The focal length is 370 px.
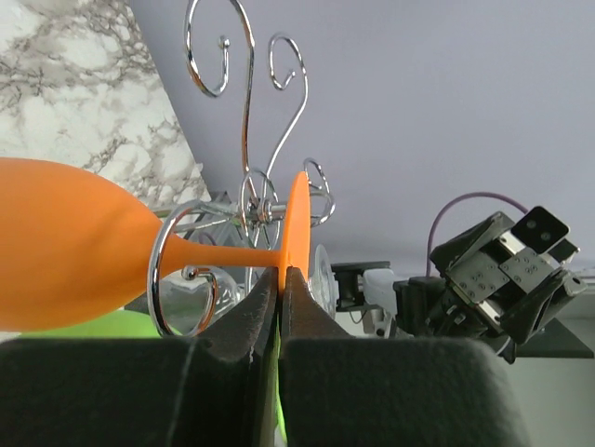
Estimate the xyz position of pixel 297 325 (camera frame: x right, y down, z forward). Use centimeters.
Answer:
(-0.1, 2.3, 8.7)

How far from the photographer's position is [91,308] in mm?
154

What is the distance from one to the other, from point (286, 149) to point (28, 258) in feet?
2.050

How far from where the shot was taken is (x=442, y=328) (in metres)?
0.409

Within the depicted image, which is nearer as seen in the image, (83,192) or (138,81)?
(83,192)

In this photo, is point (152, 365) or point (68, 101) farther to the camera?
point (68, 101)

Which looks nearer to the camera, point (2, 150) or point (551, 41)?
point (2, 150)

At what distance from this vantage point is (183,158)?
70.5 cm

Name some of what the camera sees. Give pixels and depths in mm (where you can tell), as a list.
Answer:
- rack [153,278]: 142 mm
- orange glass [74,242]

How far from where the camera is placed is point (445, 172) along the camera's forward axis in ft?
2.260

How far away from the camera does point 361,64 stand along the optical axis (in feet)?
1.982

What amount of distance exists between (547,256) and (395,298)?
0.205m

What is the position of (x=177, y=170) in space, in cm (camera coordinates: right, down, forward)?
(-23.2, -10.7, 68.3)

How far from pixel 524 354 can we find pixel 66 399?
81.3 centimetres

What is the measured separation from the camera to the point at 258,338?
0.078 metres

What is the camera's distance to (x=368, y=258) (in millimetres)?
870

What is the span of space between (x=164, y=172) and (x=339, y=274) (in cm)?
37.2

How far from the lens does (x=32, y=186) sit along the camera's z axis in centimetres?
14.3
